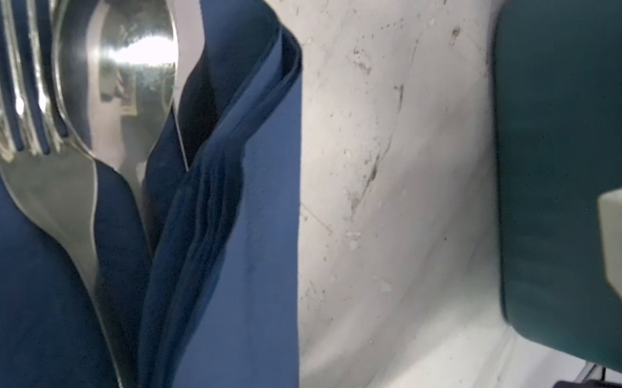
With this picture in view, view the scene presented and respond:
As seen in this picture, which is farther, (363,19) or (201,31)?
(363,19)

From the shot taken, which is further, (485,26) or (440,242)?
(485,26)

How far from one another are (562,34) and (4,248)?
0.28 meters

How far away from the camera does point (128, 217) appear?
0.11m

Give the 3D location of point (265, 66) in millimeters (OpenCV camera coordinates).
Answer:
(-15, -36, 138)

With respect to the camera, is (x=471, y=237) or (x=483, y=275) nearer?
(x=471, y=237)

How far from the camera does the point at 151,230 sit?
0.12m

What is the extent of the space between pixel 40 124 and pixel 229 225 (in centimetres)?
5.1

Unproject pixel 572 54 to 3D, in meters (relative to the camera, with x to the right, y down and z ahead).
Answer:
(0.124, -0.065, 0.274)

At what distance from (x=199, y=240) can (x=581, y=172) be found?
242mm

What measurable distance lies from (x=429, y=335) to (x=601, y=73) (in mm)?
147

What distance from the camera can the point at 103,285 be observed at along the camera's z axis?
0.11m

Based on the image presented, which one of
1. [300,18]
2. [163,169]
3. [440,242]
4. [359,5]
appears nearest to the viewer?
[163,169]

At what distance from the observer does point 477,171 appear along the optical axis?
0.992 ft

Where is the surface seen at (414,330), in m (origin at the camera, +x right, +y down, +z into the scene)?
(0.049, 0.067, 0.253)

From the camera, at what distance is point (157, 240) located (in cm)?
11.8

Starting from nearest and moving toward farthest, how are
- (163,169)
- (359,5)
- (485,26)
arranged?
(163,169) < (359,5) < (485,26)

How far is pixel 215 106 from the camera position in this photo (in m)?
0.13

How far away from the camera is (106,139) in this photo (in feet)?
0.34

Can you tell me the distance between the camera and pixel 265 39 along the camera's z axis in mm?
148

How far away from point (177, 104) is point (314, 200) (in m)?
0.07

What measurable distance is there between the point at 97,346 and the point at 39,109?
0.194 ft

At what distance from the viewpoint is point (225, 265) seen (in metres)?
0.11
